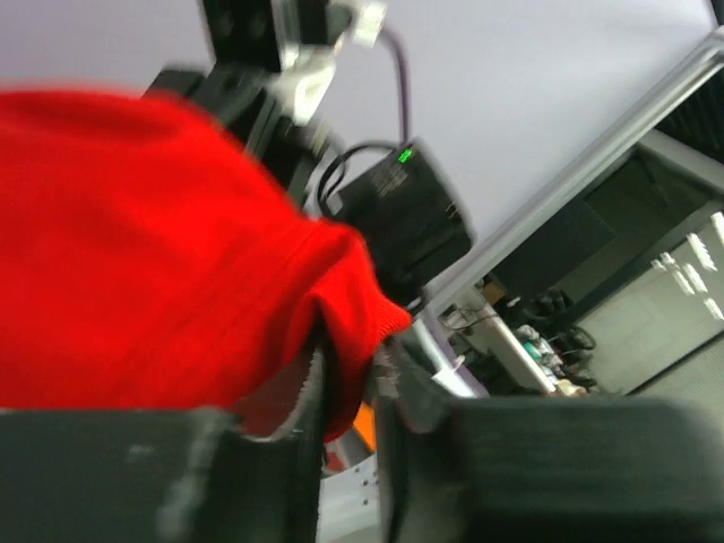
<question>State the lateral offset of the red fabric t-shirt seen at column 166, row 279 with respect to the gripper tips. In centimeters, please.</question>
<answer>left by 5.5</answer>
